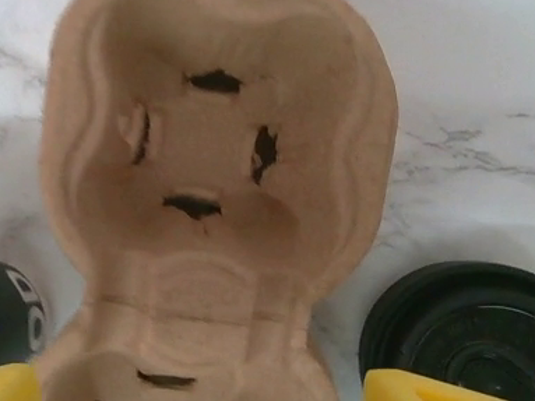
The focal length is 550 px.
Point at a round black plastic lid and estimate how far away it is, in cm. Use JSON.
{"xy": [492, 330], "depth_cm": 19.6}
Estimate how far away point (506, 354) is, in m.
0.195
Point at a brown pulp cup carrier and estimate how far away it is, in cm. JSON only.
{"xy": [221, 120], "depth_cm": 21.1}
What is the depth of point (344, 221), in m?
0.177
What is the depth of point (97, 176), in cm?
17.3
